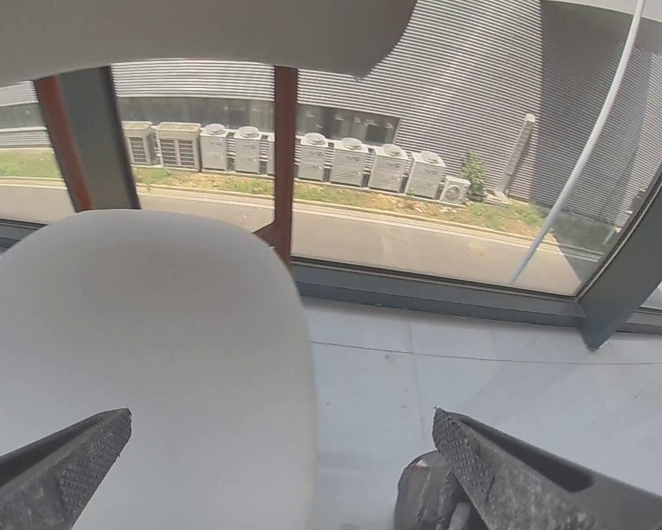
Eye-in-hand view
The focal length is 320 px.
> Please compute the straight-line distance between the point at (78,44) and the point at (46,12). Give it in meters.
approximately 0.037 meters
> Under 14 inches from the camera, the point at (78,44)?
yes
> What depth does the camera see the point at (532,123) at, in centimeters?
approximately 61.1 centimeters
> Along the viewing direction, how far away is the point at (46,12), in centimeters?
approximately 13.4 centimeters
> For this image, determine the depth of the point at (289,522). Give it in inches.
approximately 6.5 inches
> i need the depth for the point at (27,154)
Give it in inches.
approximately 23.0 inches
